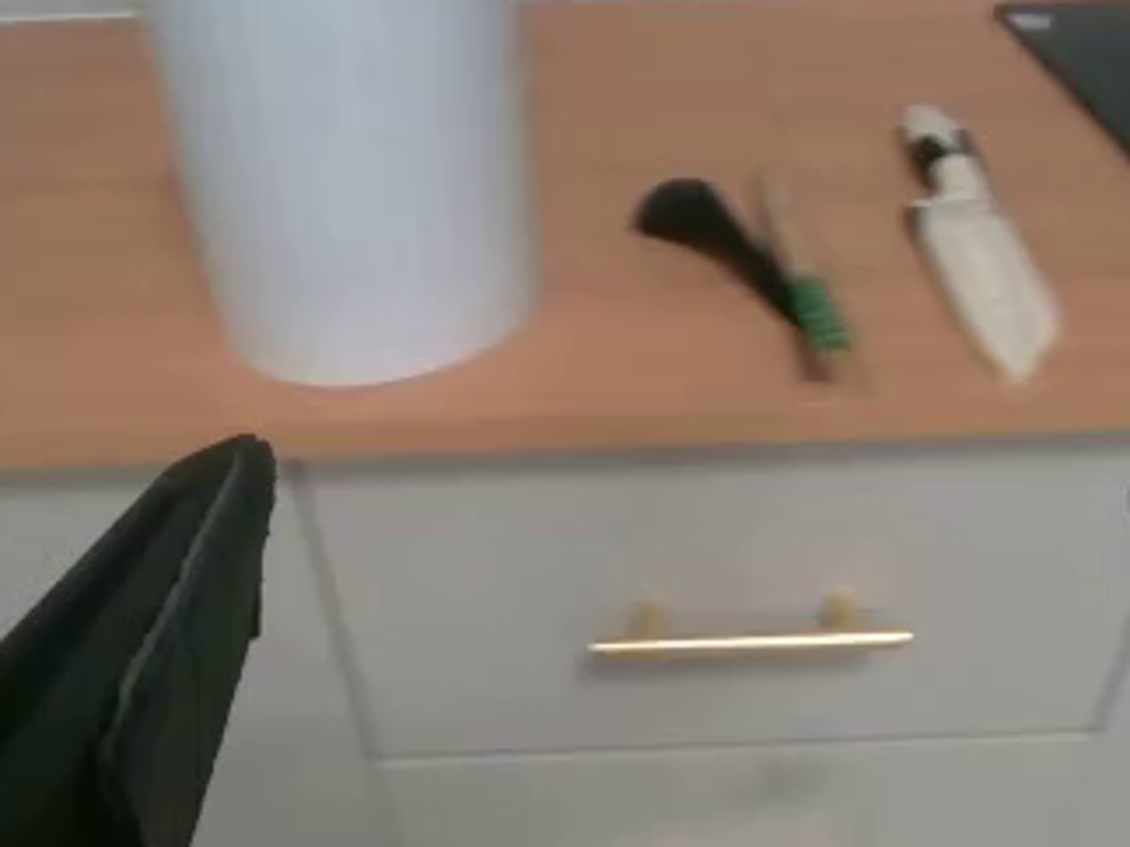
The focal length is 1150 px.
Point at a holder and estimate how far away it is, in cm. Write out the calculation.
Pixel: (334, 124)
Edge pixels: (178, 139), (522, 99)
Apparent span = √((522 − 178)² + (139 − 99)²) = 346 px
Real span ≈ 12.8 cm
Distance = focal length × real span / apparent span = 1150 × 12.8 / 346 = 42.5 cm
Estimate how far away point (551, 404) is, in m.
0.45
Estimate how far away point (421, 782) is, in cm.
63.0
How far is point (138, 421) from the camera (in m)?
0.44
